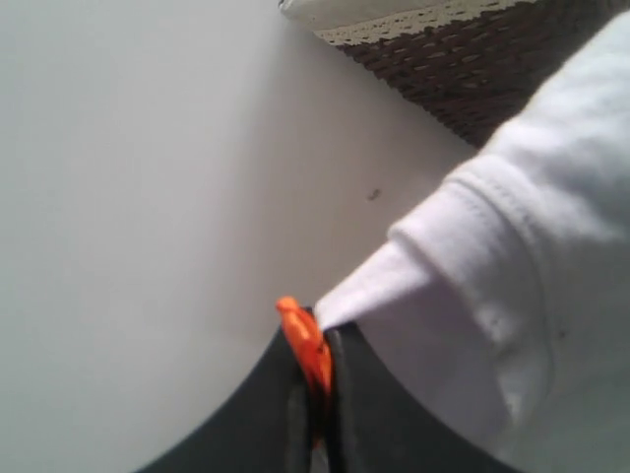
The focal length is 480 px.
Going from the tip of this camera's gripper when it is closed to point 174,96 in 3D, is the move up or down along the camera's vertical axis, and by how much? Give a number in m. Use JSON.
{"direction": "up", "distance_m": 0.144}

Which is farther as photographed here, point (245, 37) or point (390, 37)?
point (245, 37)

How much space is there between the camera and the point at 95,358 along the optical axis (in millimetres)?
506

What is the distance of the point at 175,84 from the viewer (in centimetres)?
45.9

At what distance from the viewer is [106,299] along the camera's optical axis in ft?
1.612

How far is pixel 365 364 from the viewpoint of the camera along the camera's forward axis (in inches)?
3.47

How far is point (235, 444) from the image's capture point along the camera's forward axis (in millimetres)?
64

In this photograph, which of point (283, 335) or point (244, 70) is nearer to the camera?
point (283, 335)

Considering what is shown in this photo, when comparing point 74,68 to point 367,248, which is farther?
point 367,248

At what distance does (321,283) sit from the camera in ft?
1.979

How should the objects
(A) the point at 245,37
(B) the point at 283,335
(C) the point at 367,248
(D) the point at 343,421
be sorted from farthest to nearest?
1. (C) the point at 367,248
2. (A) the point at 245,37
3. (B) the point at 283,335
4. (D) the point at 343,421

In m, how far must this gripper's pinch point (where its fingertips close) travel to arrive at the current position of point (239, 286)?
0.445

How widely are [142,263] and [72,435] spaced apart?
0.668 feet

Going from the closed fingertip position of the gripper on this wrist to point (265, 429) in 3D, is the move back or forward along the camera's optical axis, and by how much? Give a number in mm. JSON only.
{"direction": "back", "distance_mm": 51}

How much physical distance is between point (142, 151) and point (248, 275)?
0.182 meters

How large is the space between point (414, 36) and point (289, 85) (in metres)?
0.169

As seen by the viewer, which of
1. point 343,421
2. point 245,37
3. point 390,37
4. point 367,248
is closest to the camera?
point 343,421

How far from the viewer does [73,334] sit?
488 mm

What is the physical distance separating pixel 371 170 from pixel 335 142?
0.063 meters

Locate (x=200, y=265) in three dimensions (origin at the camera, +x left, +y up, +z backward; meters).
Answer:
(0.122, -0.055, -0.524)

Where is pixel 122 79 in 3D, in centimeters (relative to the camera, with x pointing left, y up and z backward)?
(17.2, 12.2, -44.0)

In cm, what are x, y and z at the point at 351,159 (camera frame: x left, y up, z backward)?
(-4.5, 6.5, -56.5)

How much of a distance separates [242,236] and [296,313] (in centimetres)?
43.9

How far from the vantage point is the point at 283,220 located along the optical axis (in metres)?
0.551

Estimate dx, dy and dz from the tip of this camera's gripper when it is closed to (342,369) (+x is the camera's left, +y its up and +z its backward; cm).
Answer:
(-0.4, 0.4, 3.3)

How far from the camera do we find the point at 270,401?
3.01 inches

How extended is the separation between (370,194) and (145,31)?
0.304 metres
